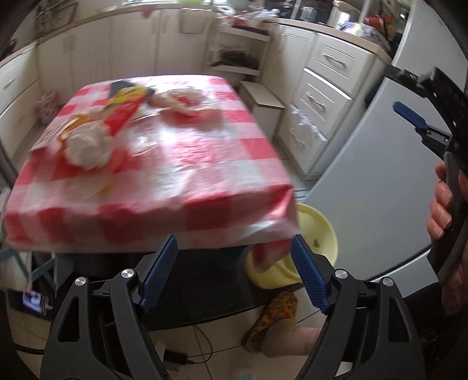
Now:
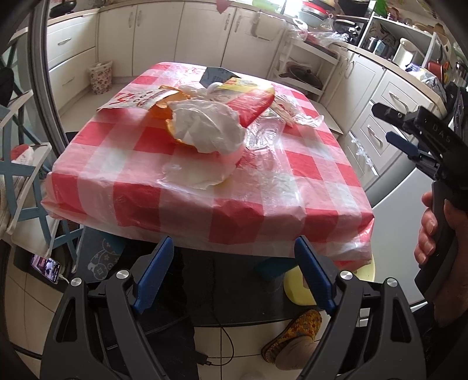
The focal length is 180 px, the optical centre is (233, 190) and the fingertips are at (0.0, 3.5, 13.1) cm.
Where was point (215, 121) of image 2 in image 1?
[93, 140]
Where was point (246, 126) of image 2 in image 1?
[114, 135]
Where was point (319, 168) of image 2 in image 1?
[215, 150]
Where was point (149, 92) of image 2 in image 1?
[58, 126]
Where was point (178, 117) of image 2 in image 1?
[71, 144]
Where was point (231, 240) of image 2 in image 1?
[124, 240]
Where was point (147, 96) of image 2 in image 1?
[56, 130]
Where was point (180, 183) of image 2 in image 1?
[77, 199]
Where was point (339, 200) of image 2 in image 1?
[234, 179]
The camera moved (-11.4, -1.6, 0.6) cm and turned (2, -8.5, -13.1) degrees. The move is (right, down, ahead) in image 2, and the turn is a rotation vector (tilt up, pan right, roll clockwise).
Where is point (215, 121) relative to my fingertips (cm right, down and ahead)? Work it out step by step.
Same point in image 1: (93, 140)
Lens distortion: too large to triangulate
Estimated depth ≈ 19.0 cm
Right of the camera ≈ -2.0 cm
Down from the camera ≈ -7.6 cm
From the fingertips = (right, down, depth) − fingertips = (-2.0, -7.6, 19.0) − (0.0, 3.5, 13.1) = (-2.0, -11.1, 5.9) cm
Between the fingers? no
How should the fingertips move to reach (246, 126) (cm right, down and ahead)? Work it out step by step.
Same point in image 1: (114, 135)
Lens distortion: too large to triangulate
Estimated depth ≈ 19.3 cm
Right of the camera ≈ 1.5 cm
Down from the camera ≈ -7.1 cm
From the fingertips = (right, down, depth) − fingertips = (1.5, -7.1, 19.3) − (0.0, 3.5, 13.1) = (1.5, -10.6, 6.2) cm
Between the fingers? no
